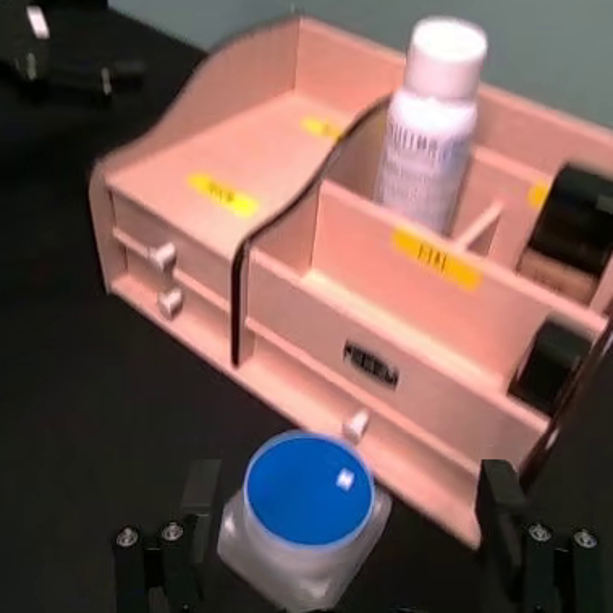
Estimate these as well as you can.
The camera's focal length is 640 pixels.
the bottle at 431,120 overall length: 4in
